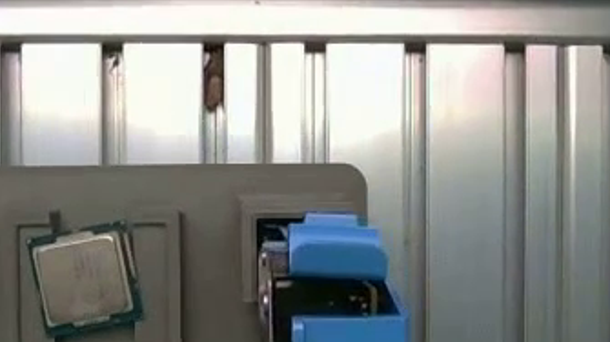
Test: the processor chip at (82, 266) width greater than 8.5cm?
No
What's the z-distance of the processor chip at (82, 266) from the camera, in cm?
26.4cm
